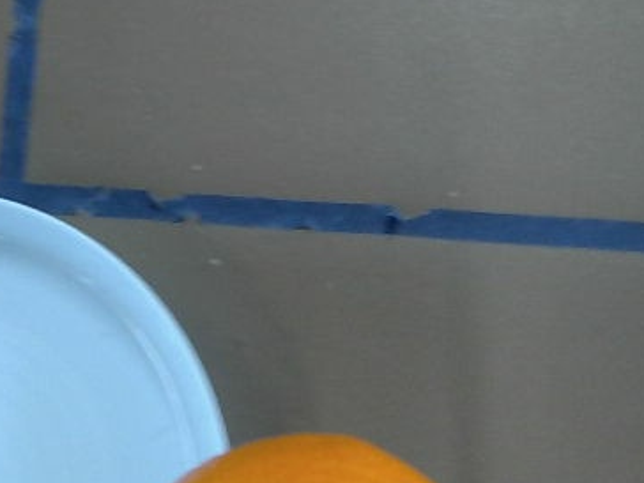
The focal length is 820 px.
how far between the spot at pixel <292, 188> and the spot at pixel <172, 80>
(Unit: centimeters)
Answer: 5.5
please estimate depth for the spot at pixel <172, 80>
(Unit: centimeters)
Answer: 27.0
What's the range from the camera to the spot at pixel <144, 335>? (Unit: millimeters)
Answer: 249
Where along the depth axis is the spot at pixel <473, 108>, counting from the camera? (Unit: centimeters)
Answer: 27.4
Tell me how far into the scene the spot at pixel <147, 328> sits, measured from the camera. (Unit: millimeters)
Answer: 247
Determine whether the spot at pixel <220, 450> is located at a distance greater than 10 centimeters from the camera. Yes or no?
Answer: yes
